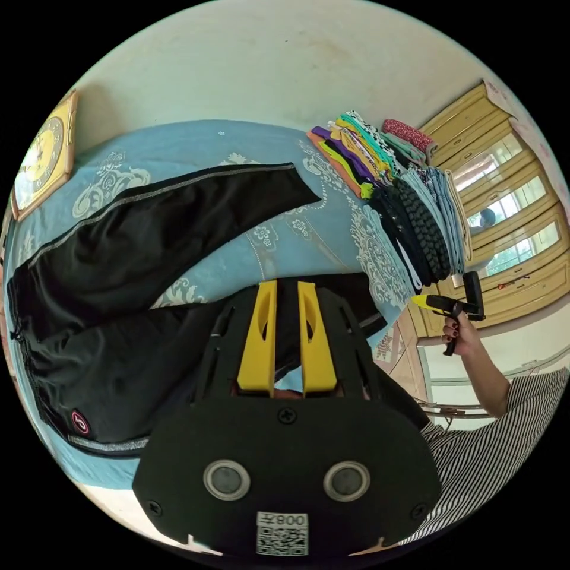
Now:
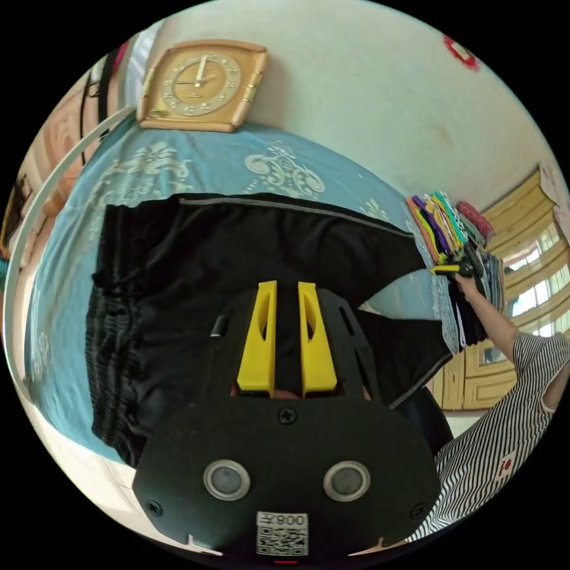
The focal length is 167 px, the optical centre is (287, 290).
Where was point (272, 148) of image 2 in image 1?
[101, 169]
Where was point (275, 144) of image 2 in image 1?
[106, 161]
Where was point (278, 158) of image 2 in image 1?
[104, 178]
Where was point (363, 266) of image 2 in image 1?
[194, 259]
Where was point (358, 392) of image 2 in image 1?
on the gripper
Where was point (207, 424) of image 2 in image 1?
on the gripper
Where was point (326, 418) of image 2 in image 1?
on the gripper
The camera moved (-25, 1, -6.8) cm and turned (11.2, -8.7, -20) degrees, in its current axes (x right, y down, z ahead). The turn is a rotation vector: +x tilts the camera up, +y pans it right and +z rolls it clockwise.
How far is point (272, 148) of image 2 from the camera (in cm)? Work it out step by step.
In image 1: (101, 169)
Lens distortion: too large to triangulate
Depth ≈ 35.3 cm
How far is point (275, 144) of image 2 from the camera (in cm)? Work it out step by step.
In image 1: (106, 161)
Lens distortion: too large to triangulate
Depth ≈ 36.5 cm
